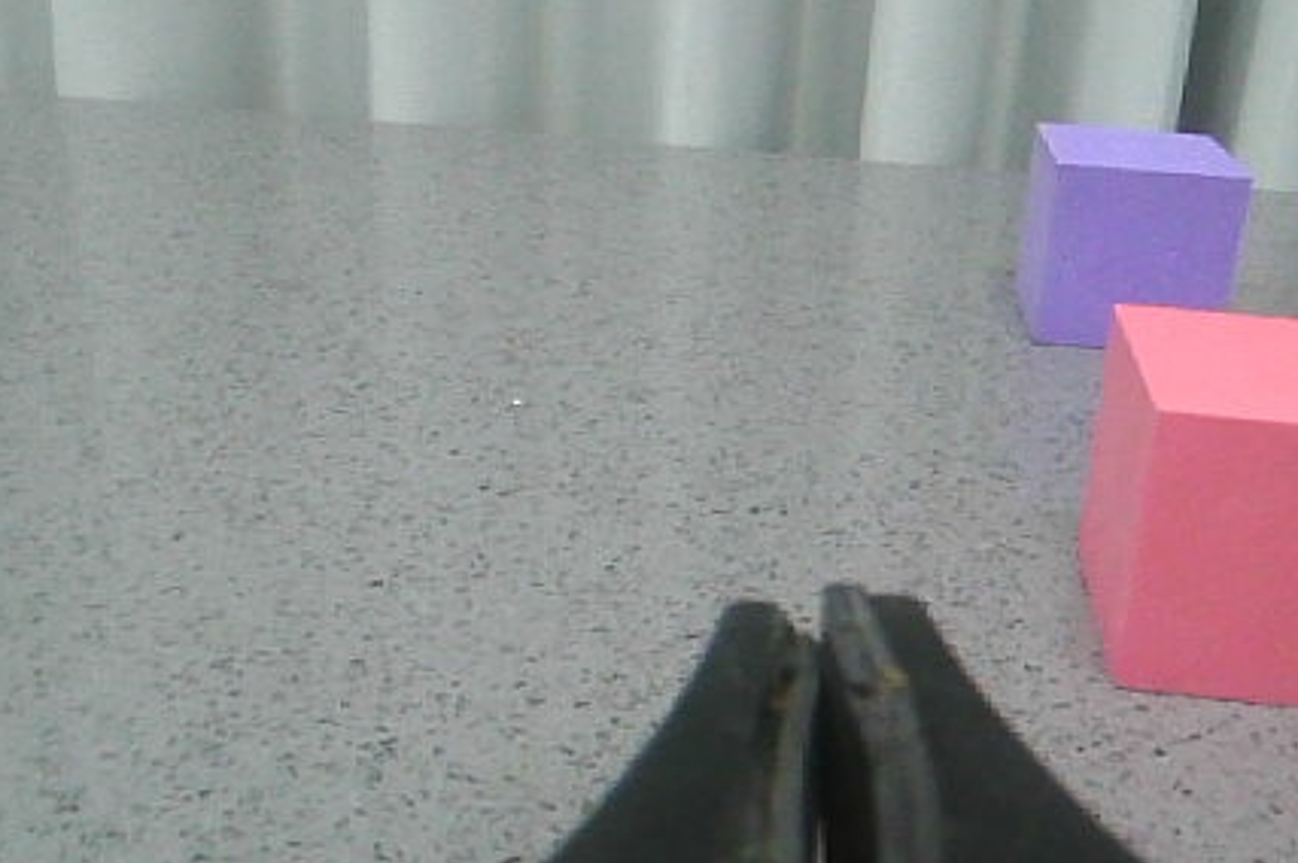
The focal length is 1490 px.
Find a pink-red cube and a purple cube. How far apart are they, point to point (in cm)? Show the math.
Pink-red cube: at (1281, 472), depth ~ 27.6 cm
Purple cube: at (1132, 220), depth ~ 46.6 cm
Gap in the image plane ~ 6.6 cm
Depth gap = 46.6 - 27.6 = 19.0 cm
Distance = sqrt(gap in the image plane**2 + depth gap**2) = sqrt(6.6**2 + 19.0**2) = 20.1 cm
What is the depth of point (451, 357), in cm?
43.2
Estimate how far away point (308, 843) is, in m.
0.24
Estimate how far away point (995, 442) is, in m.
0.40
